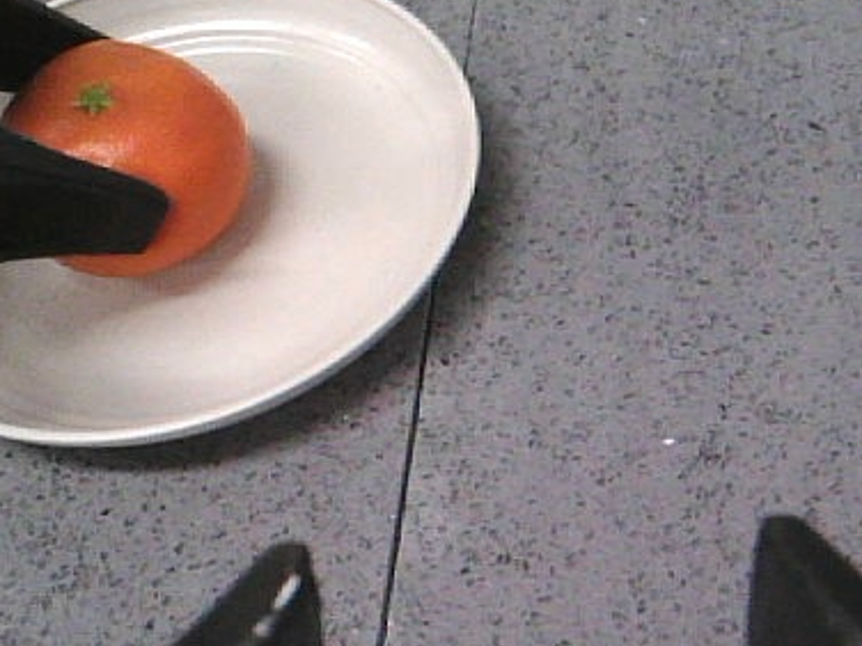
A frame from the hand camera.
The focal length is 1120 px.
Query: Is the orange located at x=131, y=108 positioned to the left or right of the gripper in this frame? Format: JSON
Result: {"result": "left"}
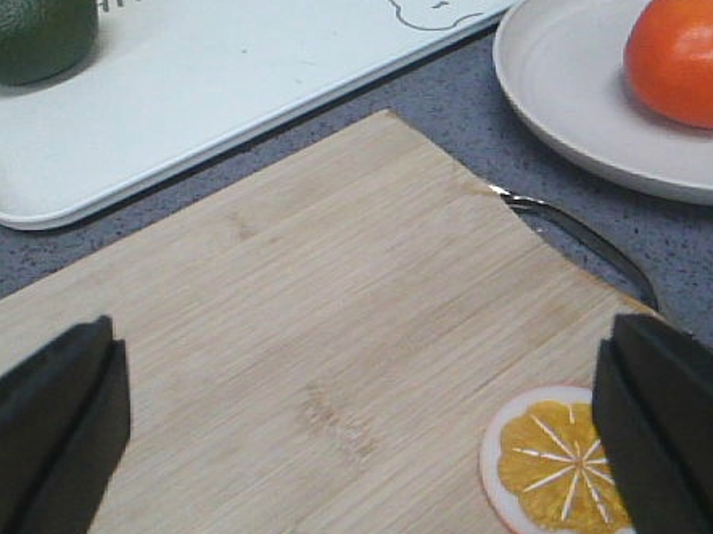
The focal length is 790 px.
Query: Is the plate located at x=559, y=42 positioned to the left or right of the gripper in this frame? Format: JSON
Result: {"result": "right"}
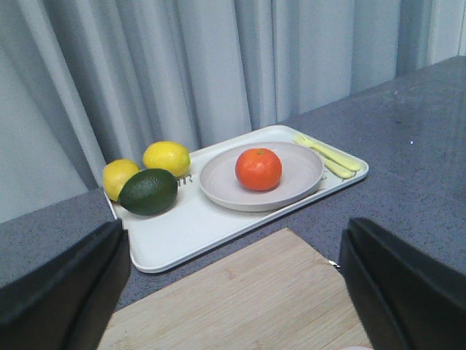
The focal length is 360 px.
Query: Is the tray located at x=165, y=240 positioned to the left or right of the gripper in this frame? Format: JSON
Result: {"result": "left"}
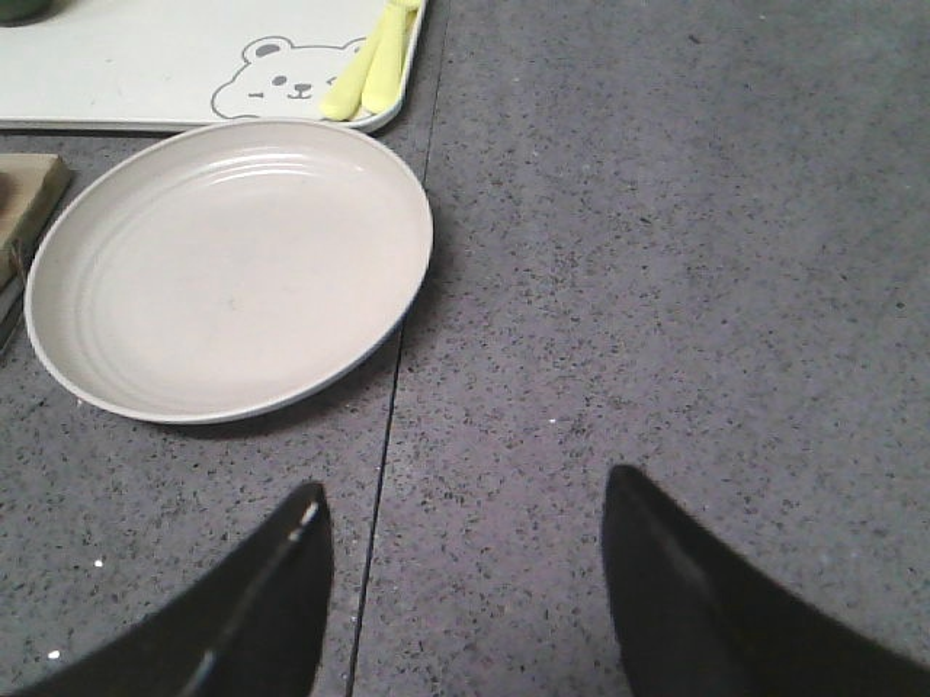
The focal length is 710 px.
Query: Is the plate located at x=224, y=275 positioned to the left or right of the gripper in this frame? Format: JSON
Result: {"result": "left"}
